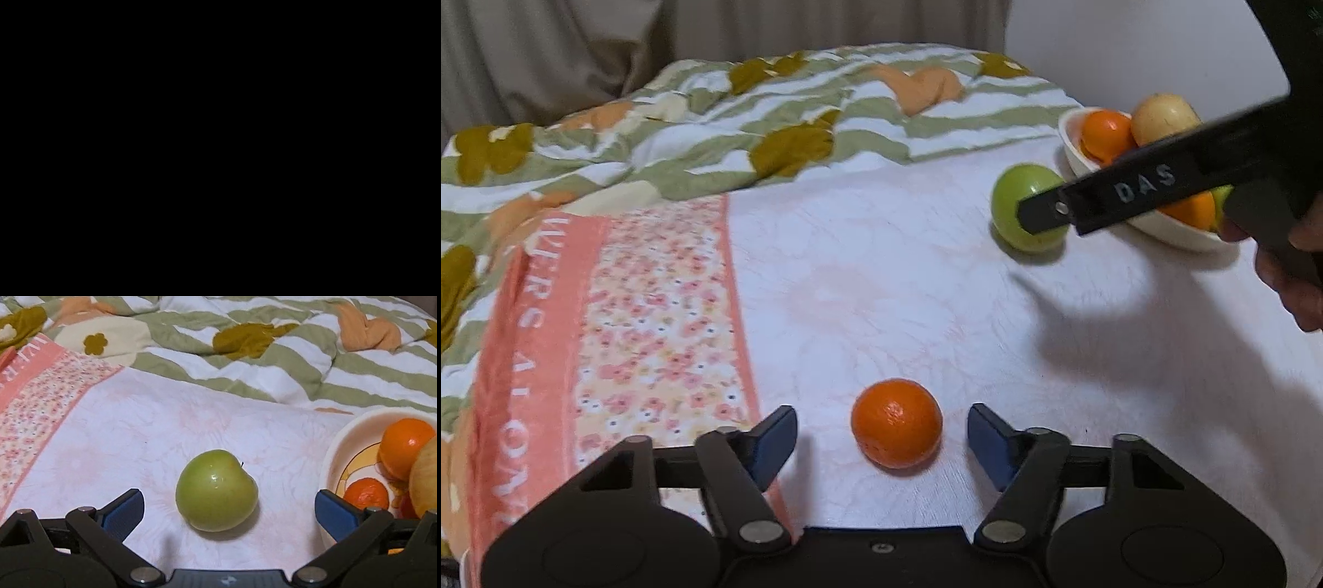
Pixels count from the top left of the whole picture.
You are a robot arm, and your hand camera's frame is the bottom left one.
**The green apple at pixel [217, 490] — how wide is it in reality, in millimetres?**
That'd be about 53 millimetres.

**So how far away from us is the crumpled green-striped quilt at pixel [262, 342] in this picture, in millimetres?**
Looks like 620 millimetres.

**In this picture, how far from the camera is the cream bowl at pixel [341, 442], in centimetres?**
Looks like 20.8 centimetres.

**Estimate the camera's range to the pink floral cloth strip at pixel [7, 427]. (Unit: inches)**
The depth is 10.3 inches.

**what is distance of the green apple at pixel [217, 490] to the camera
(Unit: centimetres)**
The depth is 17.3 centimetres.

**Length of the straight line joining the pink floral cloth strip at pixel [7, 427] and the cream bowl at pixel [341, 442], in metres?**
Roughly 0.352 metres in a straight line.

